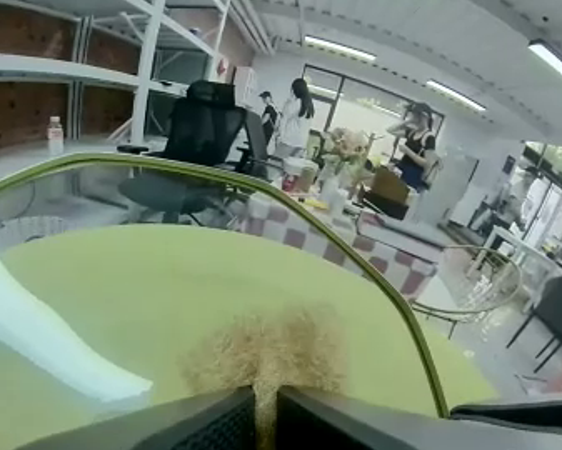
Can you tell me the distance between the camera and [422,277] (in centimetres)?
73.6

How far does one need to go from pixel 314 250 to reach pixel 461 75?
4.771 m

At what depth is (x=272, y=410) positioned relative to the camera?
8.7cm

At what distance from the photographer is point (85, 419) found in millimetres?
96

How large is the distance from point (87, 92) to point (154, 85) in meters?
0.611

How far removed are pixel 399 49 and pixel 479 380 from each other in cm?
484.5

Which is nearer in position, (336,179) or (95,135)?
(336,179)

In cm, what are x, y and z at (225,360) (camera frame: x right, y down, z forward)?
(-2.4, 5.9, 9.8)

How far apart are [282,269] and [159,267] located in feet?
0.503

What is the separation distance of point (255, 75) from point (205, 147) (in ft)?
13.669

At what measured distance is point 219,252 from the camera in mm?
313

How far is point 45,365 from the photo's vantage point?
11.1 cm

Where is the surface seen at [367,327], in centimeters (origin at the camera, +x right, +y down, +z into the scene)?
(10.2, 11.6, 26.8)

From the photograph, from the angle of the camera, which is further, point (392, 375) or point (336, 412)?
point (392, 375)

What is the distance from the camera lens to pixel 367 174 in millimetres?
1143

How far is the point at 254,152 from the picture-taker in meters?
1.847

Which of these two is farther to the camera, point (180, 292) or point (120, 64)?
point (120, 64)

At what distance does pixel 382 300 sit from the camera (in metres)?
0.326

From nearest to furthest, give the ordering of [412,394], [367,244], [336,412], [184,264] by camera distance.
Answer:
[336,412] → [412,394] → [184,264] → [367,244]

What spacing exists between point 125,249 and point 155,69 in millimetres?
2657

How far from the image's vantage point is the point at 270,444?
82mm

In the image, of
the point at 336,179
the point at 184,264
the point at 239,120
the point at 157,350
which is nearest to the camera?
the point at 157,350

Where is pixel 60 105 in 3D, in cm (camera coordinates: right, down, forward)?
(-145.0, -87.0, 129.6)
